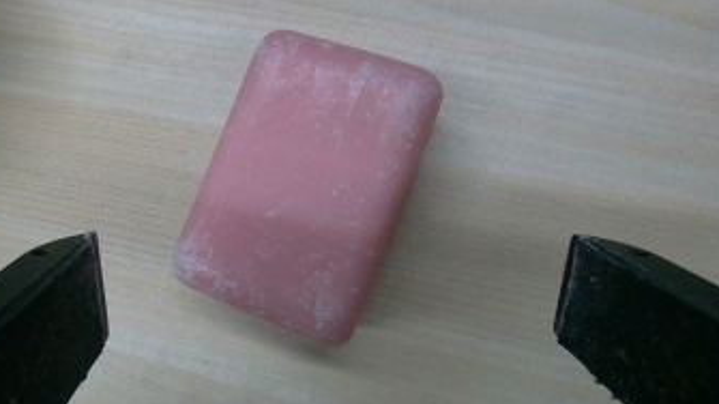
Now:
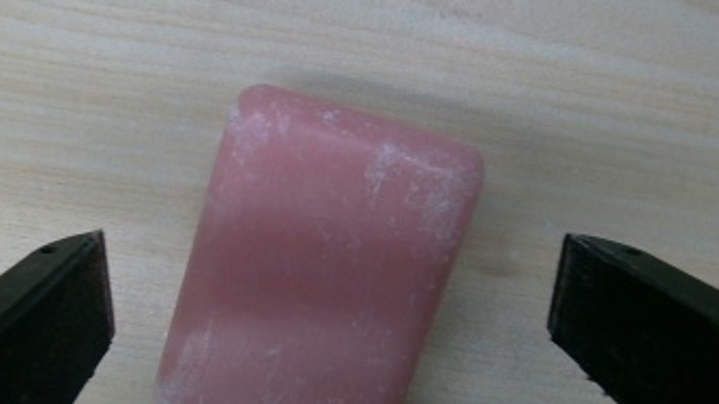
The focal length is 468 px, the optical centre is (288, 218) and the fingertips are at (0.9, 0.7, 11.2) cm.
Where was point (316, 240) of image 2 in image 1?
[309, 128]
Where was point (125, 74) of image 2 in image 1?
[184, 43]
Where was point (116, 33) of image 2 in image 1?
[183, 15]
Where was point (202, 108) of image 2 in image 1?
[239, 69]
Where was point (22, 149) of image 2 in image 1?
[101, 96]
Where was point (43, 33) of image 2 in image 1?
[131, 15]
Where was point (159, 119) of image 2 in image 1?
[205, 76]
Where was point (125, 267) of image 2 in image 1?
[163, 188]
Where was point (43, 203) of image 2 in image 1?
[109, 136]
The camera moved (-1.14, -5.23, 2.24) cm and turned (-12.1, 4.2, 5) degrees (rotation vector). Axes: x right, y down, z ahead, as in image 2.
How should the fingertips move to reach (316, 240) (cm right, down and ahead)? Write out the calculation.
Same point in image 1: (309, 128)
Lens distortion: small
With the camera's turn undone = (309, 128) rotated by (12.1, -4.2, -5) degrees = (262, 19)
Parallax in y = 19 - 240 = -221 px
Pixels from centre = 19 - 218 = -199 px
Depth = (focal length * move down - pixels from centre * move ahead) / parallax = (468 * (-5.23) - (-199) * 2.24) / (-221) = (-2447.64 - (-445.76)) / (-221) = -2001.88 / (-221) = 9.1 cm
Right of the camera = (x - centre x) * depth / focal length = (316 - 288) * 9.1 / 468 = 0.5 cm
Down from the camera = (y - centre y) * depth / focal length = (240 - 218) * 9.1 / 468 = 0.4 cm
Offset = (right, down, depth) - fingertips = (0.5, 0.4, 9.1) - (0.9, 0.7, 11.2) = (-0.4, -0.3, -2.1) cm
If I closed now, would that point be between the fingertips? yes
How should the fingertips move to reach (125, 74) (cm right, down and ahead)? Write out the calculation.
Same point in image 1: (184, 43)
Lens distortion: small
With the camera's turn undone = (184, 43) rotated by (12.1, -4.2, -5) degrees = (112, -74)
Parallax in y = -74 - 74 = -148 px
Pixels from centre = -74 - 218 = -292 px
Depth = (focal length * move down - pixels from centre * move ahead) / parallax = (468 * (-5.23) - (-292) * 2.24) / (-148) = (-2447.64 - (-654.08)) / (-148) = -1793.56 / (-148) = 12.1 cm
Right of the camera = (x - centre x) * depth / focal length = (125 - 288) * 12.1 / 468 = -4.2 cm
Down from the camera = (y - centre y) * depth / focal length = (74 - 218) * 12.1 / 468 = -3.7 cm
Offset = (right, down, depth) - fingertips = (-4.2, -3.7, 12.1) - (0.9, 0.7, 11.2) = (-5.1, -4.4, 0.9) cm
If I closed now, would that point be between the fingertips? no
